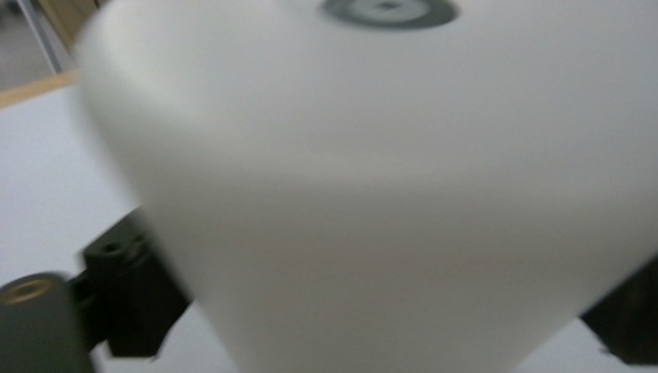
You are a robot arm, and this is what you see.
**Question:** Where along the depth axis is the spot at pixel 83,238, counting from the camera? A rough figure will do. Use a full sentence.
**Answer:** From the viewpoint of this photo, the spot at pixel 83,238 is 175 mm away.

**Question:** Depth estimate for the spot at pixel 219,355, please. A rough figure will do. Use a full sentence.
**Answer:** Judging by eye, the spot at pixel 219,355 is 132 mm from the camera.

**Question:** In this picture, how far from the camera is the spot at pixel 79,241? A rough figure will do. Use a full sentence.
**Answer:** The camera depth at the spot at pixel 79,241 is 174 mm.

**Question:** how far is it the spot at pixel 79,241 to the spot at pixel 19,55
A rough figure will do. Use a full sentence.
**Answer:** A straight line from the spot at pixel 79,241 to the spot at pixel 19,55 would be 2402 mm long.

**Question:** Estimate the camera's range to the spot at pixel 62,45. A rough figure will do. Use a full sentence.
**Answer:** The camera is separated from the spot at pixel 62,45 by 1281 mm.

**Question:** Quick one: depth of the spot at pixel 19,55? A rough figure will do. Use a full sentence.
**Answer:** The picture puts the spot at pixel 19,55 at a depth of 1836 mm.

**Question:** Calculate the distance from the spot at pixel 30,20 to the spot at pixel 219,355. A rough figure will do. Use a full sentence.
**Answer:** The segment joining the spot at pixel 30,20 and the spot at pixel 219,355 has a length of 1635 mm.

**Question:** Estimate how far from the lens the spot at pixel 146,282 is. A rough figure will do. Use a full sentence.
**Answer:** The spot at pixel 146,282 appears at a camera distance of 71 mm.

